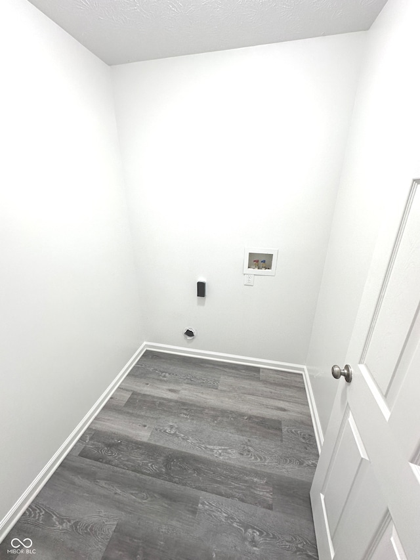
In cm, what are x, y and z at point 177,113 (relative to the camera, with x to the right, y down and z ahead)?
(-21, -107, 149)

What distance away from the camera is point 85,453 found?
57.3 inches

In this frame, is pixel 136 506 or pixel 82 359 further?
pixel 82 359

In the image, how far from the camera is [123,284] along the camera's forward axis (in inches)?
74.4

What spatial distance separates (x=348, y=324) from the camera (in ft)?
3.75

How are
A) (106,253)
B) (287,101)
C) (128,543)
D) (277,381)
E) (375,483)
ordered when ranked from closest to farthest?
1. (375,483)
2. (128,543)
3. (287,101)
4. (106,253)
5. (277,381)

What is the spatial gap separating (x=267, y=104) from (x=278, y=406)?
2.04m

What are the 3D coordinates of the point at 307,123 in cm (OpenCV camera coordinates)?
(57, -92, 136)

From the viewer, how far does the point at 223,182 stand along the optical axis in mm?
1596

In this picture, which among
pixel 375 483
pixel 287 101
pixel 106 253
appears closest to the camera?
pixel 375 483

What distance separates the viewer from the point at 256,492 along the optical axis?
4.14 feet

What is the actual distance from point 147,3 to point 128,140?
737 mm

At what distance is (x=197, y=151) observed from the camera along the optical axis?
61.3 inches

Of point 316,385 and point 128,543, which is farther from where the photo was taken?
point 316,385

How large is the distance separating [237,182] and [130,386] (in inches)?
71.3

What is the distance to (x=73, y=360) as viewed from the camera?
1.46 meters

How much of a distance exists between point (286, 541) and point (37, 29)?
8.61 ft

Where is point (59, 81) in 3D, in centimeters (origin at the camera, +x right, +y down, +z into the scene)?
(-77, -101, 118)

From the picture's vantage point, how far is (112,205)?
168 cm

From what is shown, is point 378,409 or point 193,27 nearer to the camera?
point 378,409

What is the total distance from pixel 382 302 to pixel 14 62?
1683 mm

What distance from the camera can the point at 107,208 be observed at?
5.34 ft

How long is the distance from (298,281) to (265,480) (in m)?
1.26
